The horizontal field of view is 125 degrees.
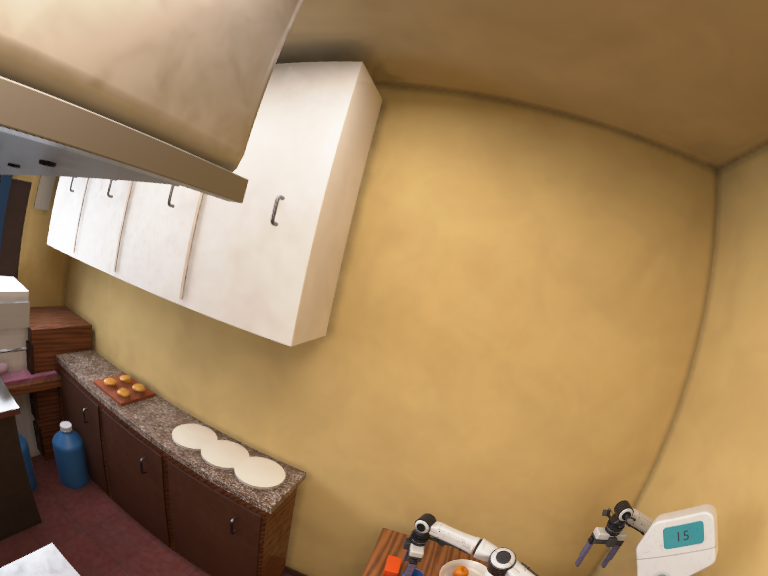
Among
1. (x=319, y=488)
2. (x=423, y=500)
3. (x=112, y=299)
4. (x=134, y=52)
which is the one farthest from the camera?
(x=112, y=299)

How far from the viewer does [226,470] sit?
1.438 meters

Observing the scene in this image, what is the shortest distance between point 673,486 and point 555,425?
2.240 ft

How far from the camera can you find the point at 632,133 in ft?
4.054

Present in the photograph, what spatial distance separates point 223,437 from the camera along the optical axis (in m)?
1.718

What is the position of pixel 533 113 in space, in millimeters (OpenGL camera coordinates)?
(682, 796, -1368)

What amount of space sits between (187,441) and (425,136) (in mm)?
1928

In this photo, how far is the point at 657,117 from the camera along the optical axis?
1027mm

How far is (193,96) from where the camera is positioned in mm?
305

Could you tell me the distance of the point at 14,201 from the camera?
5.118 feet

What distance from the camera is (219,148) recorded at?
376mm

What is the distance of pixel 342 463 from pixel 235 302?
0.939 metres

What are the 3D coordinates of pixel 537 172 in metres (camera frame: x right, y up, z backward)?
(0.667, 0.502, -1.372)

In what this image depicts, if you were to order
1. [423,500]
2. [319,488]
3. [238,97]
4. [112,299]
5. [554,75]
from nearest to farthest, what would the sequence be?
[238,97] → [554,75] → [423,500] → [319,488] → [112,299]

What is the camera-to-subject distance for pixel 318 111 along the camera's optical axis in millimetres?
1237

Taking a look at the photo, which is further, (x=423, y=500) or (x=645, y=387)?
(x=423, y=500)

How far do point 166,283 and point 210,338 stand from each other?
1.517 feet

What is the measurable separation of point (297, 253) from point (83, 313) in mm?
2351

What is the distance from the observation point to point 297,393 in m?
1.640

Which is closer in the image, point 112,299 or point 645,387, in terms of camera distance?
point 645,387

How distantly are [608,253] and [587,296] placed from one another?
21.3cm

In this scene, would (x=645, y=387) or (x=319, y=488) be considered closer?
(x=645, y=387)

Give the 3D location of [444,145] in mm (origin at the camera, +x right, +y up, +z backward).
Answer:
(271, 637, -1469)
